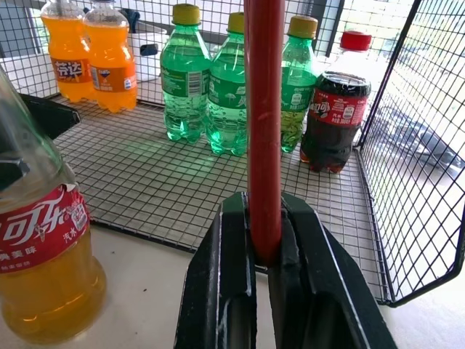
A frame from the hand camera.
Suppose someone insists the cap at pixel [302, 27] is not farther from the camera than the red handle. Are they wrong or right?
Answer:
wrong
If the two were slid sideways, each keeping its distance from the camera, until they overlapped in the picture, which of the cap at pixel [302, 27] or the red handle would be partly hidden?
Answer:
the cap
